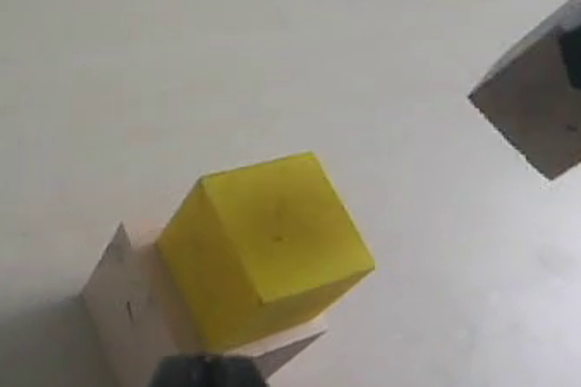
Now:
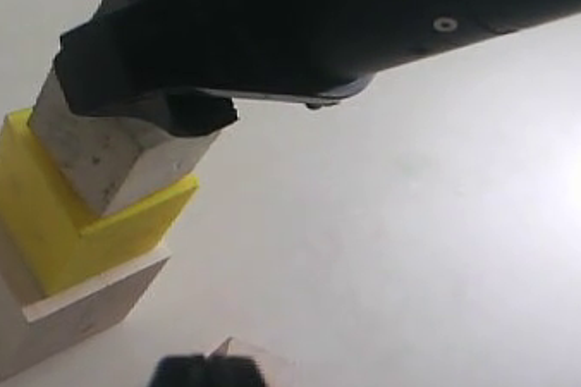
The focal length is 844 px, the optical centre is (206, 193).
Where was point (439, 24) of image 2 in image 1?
moved
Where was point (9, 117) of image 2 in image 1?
[204, 179]
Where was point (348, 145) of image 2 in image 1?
[489, 234]
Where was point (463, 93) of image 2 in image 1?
out of view
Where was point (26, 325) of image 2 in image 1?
hidden
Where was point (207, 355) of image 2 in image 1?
out of view
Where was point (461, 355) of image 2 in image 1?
out of view
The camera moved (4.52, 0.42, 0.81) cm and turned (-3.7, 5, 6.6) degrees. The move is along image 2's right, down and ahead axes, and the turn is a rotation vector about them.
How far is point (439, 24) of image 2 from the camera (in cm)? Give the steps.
Match in image 1: it moved, so can't triangulate
Depth by eye: about 20.2 cm
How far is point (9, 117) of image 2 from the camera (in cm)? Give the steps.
Match in image 1: (204, 179)
Lens distortion: small
With the camera's turn undone = (204, 179) rotated by (3.7, -5, -6.6) degrees = (125, 129)
Disparity in x = 125 - 9 = 116 px
Pixels from centre = 125 - 206 = -81 px
Depth = (focal length * move right - pixels from centre * move ahead) / disparity = (844 * 4.52 - (-81) * 0.81) / 116 = (3814.88 - (-65.61)) / 116 = 3880.49 / 116 = 33.5 cm
